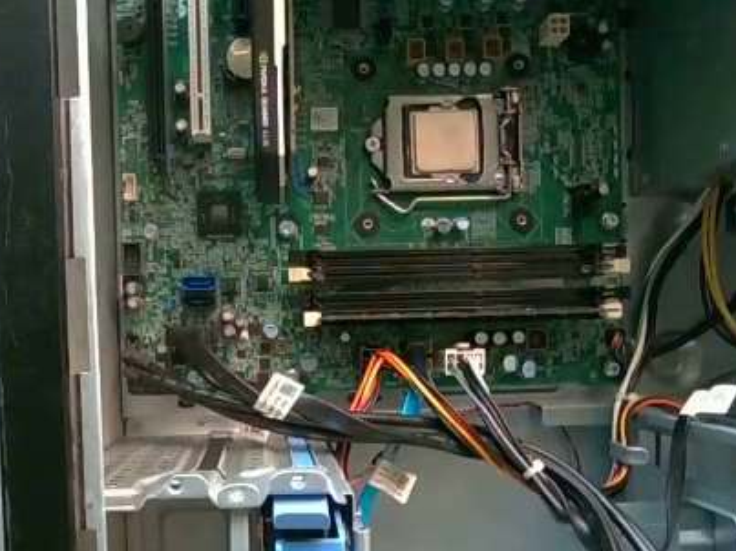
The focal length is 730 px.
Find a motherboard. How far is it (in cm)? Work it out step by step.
Pixel: (369, 97)
Endpoints: (117, 150), (620, 150)
Span in the image = 620 - 117 = 503 px
Actual span ≈ 24.4 cm
Distance = focal length · actual span / span in the image = 730 · 24.4 / 503 = 35.4 cm
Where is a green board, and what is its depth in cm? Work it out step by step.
Pixel: (382, 2)
Endpoints: (119, 150), (620, 150)
Span in the image = 620 - 119 = 501 px
Actual span ≈ 24.3 cm
Distance = focal length · actual span / span in the image = 730 · 24.3 / 501 = 35.4 cm
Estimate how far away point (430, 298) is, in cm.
34.3
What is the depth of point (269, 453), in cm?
27.1
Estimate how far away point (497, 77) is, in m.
0.347
